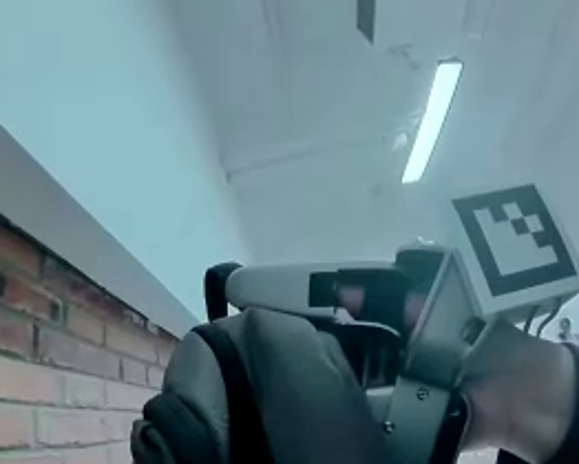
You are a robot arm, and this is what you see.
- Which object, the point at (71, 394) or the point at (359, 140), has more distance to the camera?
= point at (359, 140)
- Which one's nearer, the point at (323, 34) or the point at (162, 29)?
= point at (162, 29)
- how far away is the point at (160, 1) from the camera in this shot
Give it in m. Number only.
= 1.24
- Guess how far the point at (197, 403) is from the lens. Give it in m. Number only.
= 0.09
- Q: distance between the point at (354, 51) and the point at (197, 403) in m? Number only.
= 2.26
